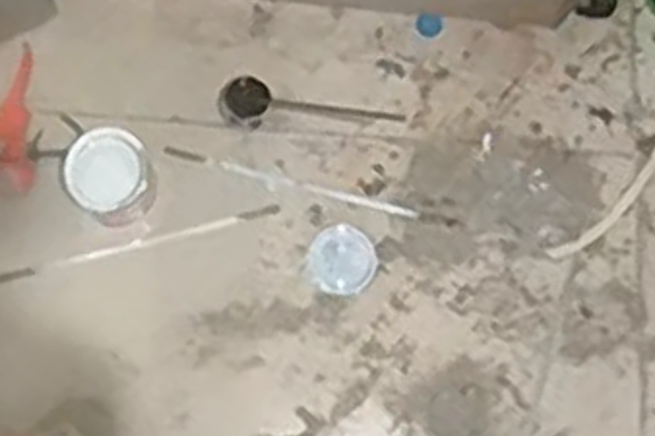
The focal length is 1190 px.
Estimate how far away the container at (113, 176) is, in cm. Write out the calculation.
Endpoints: (109, 125), (109, 227)
True span ≈ 12.1 cm
Span in the image = 227 − 125 = 102 px
Depth = focal length × true span ÷ span in the image = 1190 × 12.1 ÷ 102 = 141.2 cm
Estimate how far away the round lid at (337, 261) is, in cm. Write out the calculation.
Endpoints: (304, 261), (379, 261)
True span ≈ 8.9 cm
Span in the image = 379 − 304 = 75 px
Depth = focal length × true span ÷ span in the image = 1190 × 8.9 ÷ 75 = 141.2 cm
